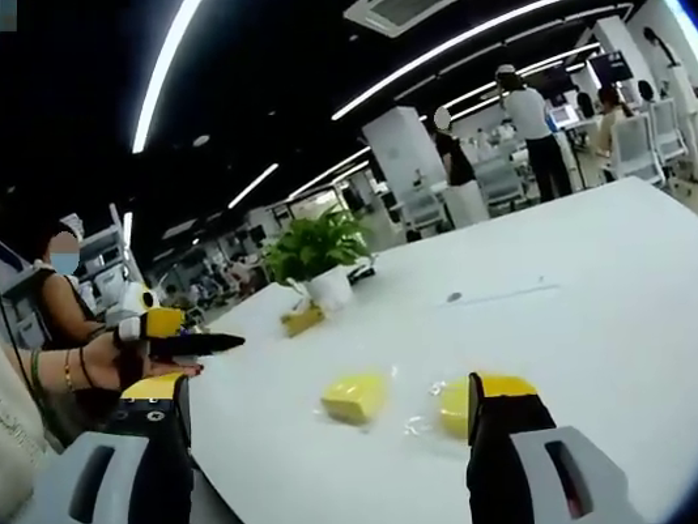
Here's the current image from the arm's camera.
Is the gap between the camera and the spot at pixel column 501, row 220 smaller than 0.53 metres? No.
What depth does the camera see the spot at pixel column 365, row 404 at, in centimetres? Roughly 37.0 centimetres.
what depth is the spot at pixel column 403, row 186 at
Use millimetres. Roughly 5362 millimetres.
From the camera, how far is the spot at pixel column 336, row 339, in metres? Roughly 0.697 metres.
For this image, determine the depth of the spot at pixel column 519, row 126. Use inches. Roughly 80.1 inches.
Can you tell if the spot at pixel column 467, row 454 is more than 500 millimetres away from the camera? No.
